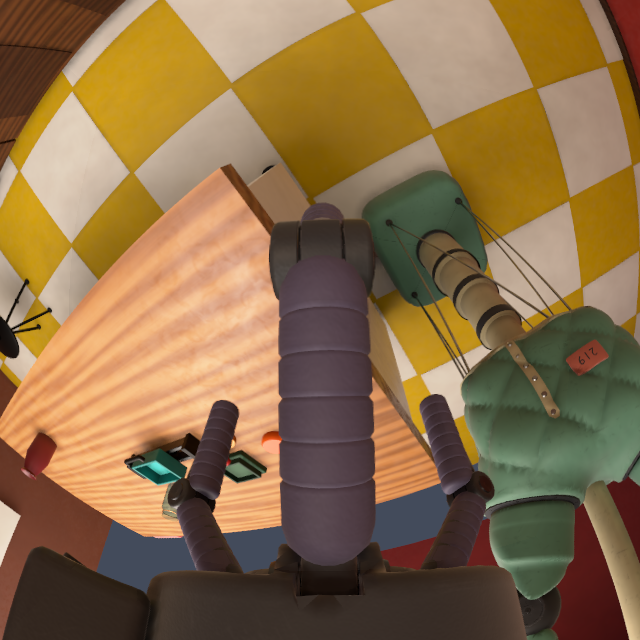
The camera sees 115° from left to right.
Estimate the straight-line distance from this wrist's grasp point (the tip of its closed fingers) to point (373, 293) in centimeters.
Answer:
144.7

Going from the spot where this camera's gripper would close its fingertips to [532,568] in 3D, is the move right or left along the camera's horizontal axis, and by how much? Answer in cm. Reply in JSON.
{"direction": "right", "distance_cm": 28.3}

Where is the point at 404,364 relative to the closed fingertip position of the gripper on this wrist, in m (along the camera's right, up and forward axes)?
(0.487, -0.242, 1.669)

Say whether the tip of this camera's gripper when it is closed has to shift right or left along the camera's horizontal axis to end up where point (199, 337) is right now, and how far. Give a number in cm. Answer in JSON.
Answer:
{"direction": "left", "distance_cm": 22.1}

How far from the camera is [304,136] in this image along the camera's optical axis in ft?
3.782

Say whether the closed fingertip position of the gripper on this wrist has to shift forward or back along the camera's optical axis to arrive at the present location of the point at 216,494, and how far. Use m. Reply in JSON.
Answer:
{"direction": "back", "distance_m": 0.023}

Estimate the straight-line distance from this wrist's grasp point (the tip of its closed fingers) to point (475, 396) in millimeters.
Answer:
448

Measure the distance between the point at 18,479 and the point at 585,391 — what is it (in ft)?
11.739

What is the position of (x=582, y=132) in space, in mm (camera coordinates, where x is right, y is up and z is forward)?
(1316, 940, 1019)

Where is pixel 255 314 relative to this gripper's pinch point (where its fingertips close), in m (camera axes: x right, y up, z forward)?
(-0.110, 0.026, 0.391)

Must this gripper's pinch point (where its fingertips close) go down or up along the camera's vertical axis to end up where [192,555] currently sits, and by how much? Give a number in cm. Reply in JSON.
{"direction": "down", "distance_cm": 6.0}

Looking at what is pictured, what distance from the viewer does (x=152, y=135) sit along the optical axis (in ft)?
3.641

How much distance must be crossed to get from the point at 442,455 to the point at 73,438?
3.744 ft

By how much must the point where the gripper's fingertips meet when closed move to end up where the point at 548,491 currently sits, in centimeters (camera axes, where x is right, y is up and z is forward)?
(31.5, -22.2, 18.8)

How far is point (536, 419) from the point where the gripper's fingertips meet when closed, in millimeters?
406

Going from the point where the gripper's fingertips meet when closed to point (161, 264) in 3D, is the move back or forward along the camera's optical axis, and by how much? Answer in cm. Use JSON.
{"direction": "forward", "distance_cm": 33.8}

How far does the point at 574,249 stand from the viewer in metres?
1.373

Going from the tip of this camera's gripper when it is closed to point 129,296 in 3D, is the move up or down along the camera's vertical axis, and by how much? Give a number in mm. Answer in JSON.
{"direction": "up", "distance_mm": 59}

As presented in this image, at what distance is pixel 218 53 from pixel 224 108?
255 mm

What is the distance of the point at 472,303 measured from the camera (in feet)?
2.624
